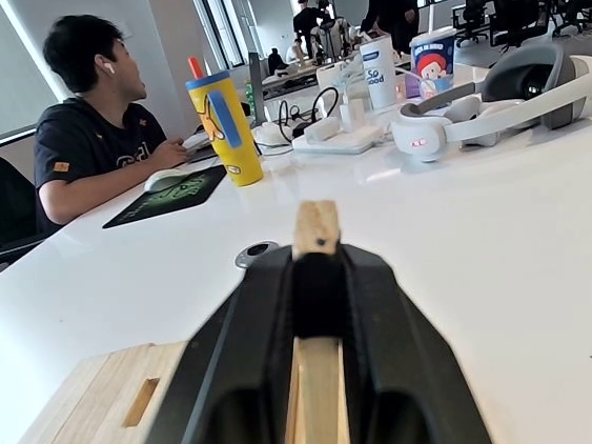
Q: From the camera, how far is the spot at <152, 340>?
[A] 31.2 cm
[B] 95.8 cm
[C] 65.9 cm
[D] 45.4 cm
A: A
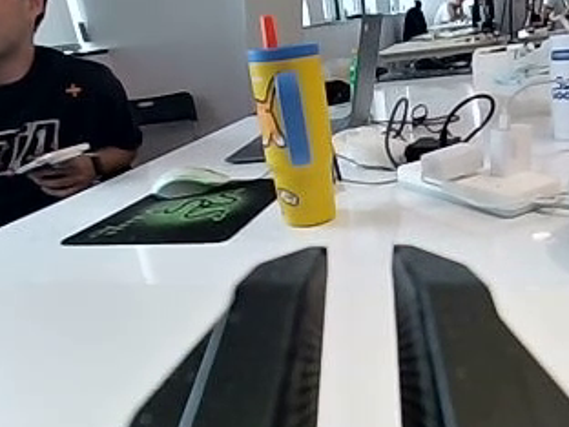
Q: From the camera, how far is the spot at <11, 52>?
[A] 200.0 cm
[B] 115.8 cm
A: B
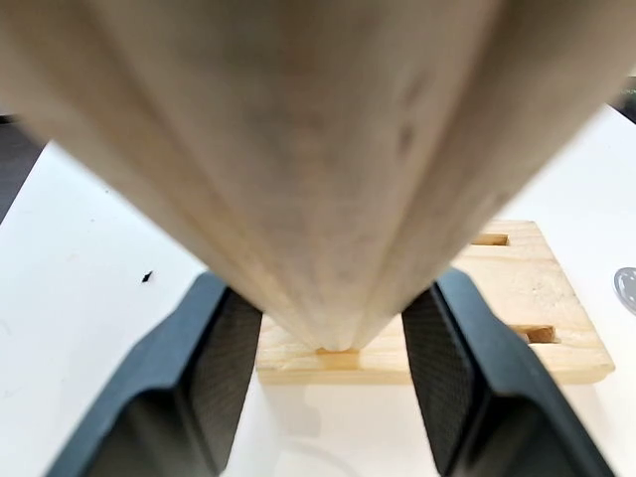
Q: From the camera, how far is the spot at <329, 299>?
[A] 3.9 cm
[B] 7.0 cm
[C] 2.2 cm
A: B
